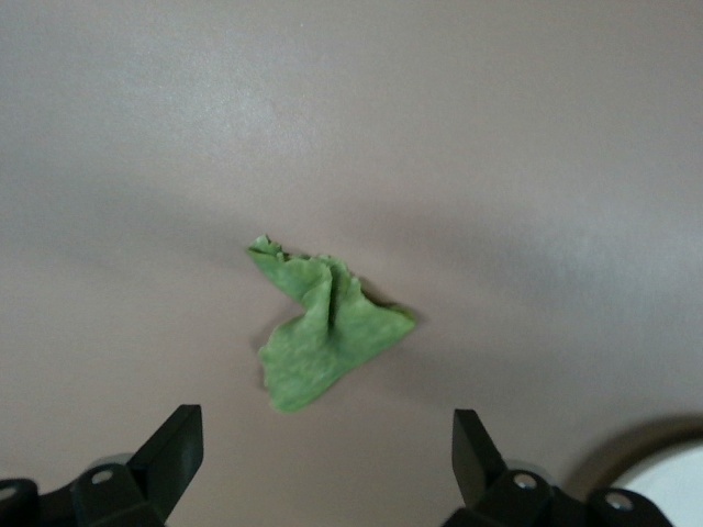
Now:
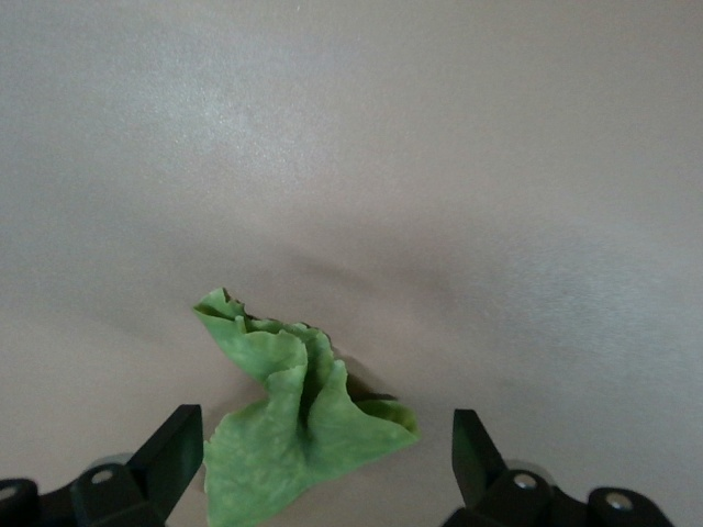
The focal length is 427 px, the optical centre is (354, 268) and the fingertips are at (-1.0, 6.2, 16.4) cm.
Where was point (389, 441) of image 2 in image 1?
[396, 329]
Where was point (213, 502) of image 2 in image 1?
[273, 390]
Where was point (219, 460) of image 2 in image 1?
[274, 360]
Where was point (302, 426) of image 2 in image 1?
[332, 327]
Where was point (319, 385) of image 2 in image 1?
[341, 297]
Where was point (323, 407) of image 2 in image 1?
[345, 309]
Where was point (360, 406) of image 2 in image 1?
[373, 304]
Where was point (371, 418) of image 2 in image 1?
[382, 312]
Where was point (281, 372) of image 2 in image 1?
[314, 289]
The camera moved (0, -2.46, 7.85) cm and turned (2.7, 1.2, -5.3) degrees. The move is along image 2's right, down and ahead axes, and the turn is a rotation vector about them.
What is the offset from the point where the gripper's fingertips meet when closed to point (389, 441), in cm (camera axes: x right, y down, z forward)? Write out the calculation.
Match in image 1: (396, 329)
Lens distortion: small
With the camera's turn undone = (396, 329) rotated by (-2.7, -1.2, 5.3) degrees = (381, 353)
Shift in y = 353 - 441 = -88 px
Pixels from centre = 353 - 268 = 85 px
Depth = (focal length * move down - pixels from centre * move ahead) / shift = (427 * (-2.46) - 85 * 7.85) / (-88) = (-1050.42 - 667.25) / (-88) = -1717.67 / (-88) = 19.5 cm
Right of the camera = (x - centre x) * depth / focal length = (389 - 354) * 19.5 / 427 = 1.6 cm
Down from the camera = (y - centre y) * depth / focal length = (441 - 268) * 19.5 / 427 = 7.9 cm
From the fingertips = (right, down, depth) - fingertips = (1.6, 7.9, 19.5) - (-1.0, 6.2, 16.4) = (2.6, 1.7, 3.1) cm
Would the fingertips close on that exact spot? no
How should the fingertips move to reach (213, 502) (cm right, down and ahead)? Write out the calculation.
Match in image 1: (273, 390)
Lens distortion: small
With the camera's turn undone = (273, 390) rotated by (-2.7, -1.2, 5.3) degrees = (250, 404)
Shift in y = 404 - 502 = -98 px
Pixels from centre = 404 - 268 = 136 px
Depth = (focal length * move down - pixels from centre * move ahead) / shift = (427 * (-2.46) - 136 * 7.85) / (-98) = (-1050.42 - 1067.6) / (-98) = -2118.02 / (-98) = 21.6 cm
Right of the camera: about -7.2 cm
Down from the camera: about 12.0 cm
From the fingertips = (right, down, depth) - fingertips = (-7.2, 12.0, 21.6) - (-1.0, 6.2, 16.4) = (-6.2, 5.8, 5.2) cm
Would the fingertips close on that exact spot? no
